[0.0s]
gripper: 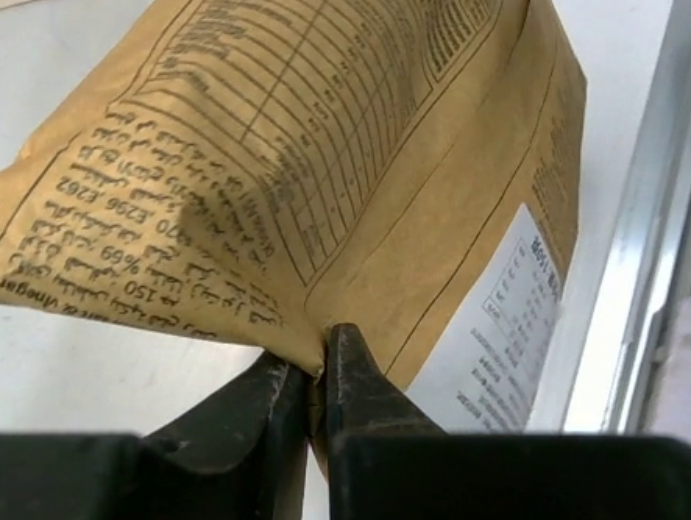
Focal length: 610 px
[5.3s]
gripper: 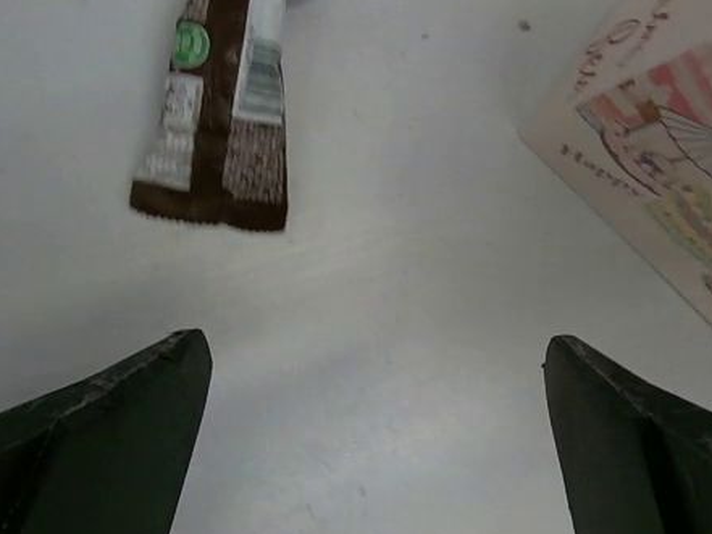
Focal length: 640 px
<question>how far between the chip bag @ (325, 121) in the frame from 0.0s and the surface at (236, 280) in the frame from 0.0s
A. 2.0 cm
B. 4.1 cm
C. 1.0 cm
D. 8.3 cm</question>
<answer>B</answer>
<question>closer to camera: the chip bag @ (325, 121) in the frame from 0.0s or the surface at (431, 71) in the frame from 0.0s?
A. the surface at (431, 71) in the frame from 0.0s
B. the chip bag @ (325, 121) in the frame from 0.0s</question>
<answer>B</answer>
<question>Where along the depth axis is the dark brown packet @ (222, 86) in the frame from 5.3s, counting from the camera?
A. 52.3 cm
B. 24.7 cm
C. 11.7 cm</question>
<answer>B</answer>
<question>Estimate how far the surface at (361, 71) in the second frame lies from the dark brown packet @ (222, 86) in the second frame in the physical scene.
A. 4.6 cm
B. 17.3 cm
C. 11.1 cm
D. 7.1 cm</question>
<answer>D</answer>
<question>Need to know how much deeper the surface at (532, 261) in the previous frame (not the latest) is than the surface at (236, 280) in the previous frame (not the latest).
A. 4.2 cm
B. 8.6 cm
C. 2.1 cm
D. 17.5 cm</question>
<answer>B</answer>
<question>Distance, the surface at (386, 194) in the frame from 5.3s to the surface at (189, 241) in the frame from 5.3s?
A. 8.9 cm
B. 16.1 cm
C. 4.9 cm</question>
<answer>A</answer>
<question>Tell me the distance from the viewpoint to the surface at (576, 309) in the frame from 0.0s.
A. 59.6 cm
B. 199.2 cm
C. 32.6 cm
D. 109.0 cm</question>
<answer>C</answer>
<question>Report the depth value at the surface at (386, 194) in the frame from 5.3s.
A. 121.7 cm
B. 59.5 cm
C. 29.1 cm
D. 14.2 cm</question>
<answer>C</answer>
